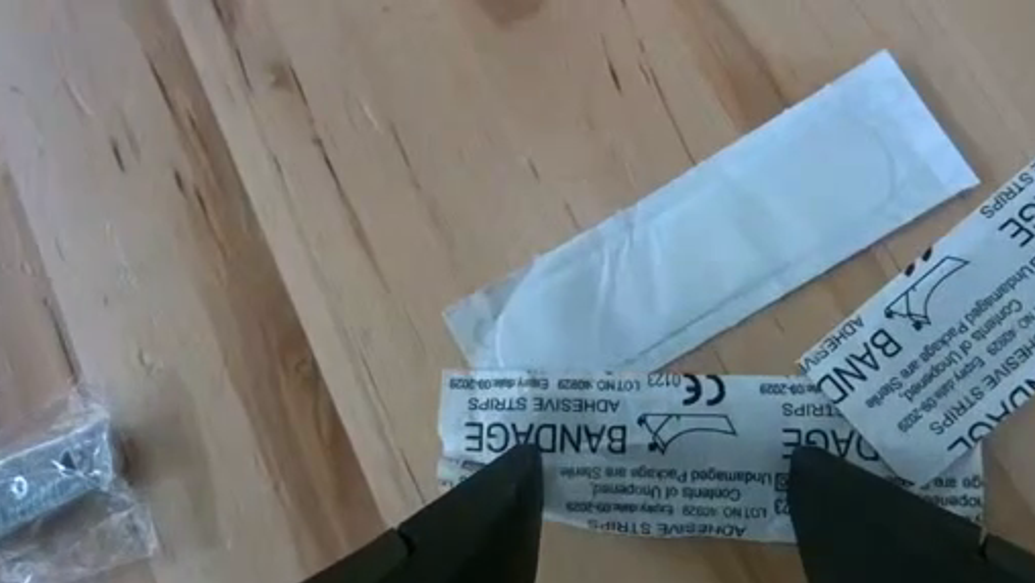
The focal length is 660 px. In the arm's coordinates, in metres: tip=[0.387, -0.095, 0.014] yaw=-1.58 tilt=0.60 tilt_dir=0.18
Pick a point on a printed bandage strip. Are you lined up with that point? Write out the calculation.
Printed bandage strip: pixel (707, 457)
Spot straight below the gripper: (670, 488)
Error right in the image ≈ 0.006 m
Error up in the image ≈ 0.005 m
Image right, in the arm's axes = (cos(yaw), sin(yaw)) = (cos(-1.58), sin(-1.58)) = (-0.009, -1.000)
Image up, in the arm's axes = (-sin(yaw), cos(yaw)) = (1.000, -0.009)
Move = error right × image right + error up × image up = 0.006 × (-0.009, -1.000) + 0.005 × (1.000, -0.009) = (0.005, -0.006) m
New position = tip + move = (0.387, -0.095) + (0.005, -0.006) = (0.392, -0.101) m
Length of the move = √(0.005² + (-0.006)²) = 0.008 m
Lined up (within 0.02 m)? 0.008 < 0.02, so yes
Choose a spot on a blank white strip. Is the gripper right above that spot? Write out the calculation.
Blank white strip: pixel (718, 204)
Spot straight below the gripper: (670, 488)
Error right in the image ≈ 0.010 m
Error up in the image ≈ 0.049 m
Image right, in the arm's axes = (cos(yaw), sin(yaw)) = (cos(-1.58), sin(-1.58)) = (-0.009, -1.000)
Image up, in the arm's axes = (-sin(yaw), cos(yaw)) = (1.000, -0.009)
Move = error right × image right + error up × image up = 0.010 × (-0.009, -1.000) + 0.049 × (1.000, -0.009) = (0.049, -0.010) m
New position = tip + move = (0.387, -0.095) + (0.049, -0.010) = (0.436, -0.105) m
Length of the move = √(0.049² + (-0.010)²) = 0.050 m
Lined up (within 0.02 m)? 0.050 ≥ 0.02, so no
